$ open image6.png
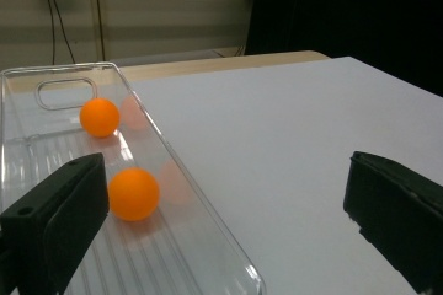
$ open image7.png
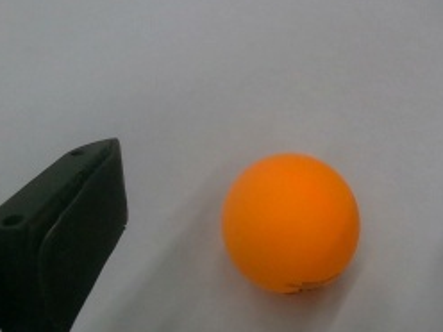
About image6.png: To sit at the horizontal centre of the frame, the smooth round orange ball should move right.
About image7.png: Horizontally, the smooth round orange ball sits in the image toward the right.
